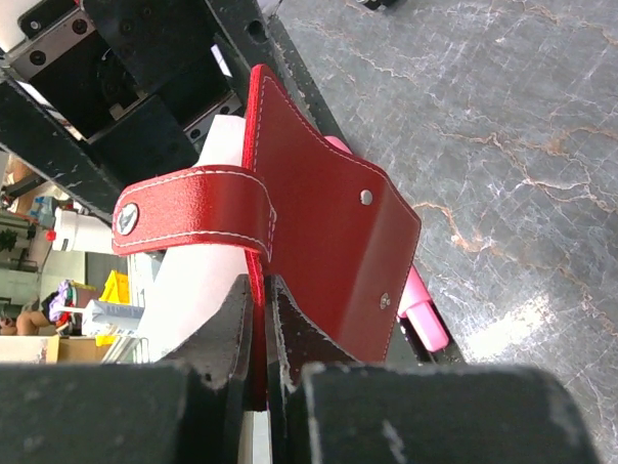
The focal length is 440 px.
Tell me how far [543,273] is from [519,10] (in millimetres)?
206

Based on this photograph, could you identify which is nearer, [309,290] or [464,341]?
[309,290]

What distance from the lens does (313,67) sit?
55.7 cm

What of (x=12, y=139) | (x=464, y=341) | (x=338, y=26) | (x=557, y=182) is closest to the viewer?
(x=12, y=139)

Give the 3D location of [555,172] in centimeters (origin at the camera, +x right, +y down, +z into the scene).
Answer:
(16.5, -4.0, 31.4)

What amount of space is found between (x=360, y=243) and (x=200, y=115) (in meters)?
0.103

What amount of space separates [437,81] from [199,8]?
0.920ft

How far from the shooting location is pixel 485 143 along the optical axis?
35.7 cm

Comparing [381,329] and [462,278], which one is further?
[462,278]

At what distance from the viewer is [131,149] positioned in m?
0.192

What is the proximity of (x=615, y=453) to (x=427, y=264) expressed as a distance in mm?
166

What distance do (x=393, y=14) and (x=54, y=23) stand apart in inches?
15.11

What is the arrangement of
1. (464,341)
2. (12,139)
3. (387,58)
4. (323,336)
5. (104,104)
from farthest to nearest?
(387,58)
(464,341)
(104,104)
(12,139)
(323,336)

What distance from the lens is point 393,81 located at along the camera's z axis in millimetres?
446

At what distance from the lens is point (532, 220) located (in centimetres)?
32.0

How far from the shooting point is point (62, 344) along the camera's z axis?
3040 mm

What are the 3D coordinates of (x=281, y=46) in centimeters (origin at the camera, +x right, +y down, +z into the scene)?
(-4.0, -26.6, 63.2)

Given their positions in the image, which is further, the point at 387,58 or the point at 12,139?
the point at 387,58

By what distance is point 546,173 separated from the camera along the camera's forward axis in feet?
1.043

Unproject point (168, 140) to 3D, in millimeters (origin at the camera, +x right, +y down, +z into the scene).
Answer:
(-66, -43, 200)

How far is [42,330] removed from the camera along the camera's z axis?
3797 mm

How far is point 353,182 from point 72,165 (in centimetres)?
11.0

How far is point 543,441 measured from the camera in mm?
32
